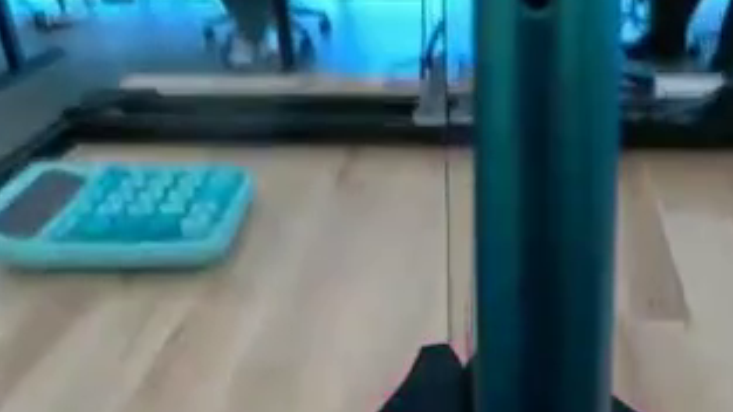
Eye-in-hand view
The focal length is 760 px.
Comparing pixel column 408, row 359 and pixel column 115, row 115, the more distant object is pixel column 115, row 115.
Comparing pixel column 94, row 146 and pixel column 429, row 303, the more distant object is pixel column 94, row 146.
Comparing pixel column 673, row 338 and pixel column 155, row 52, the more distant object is pixel column 155, row 52.
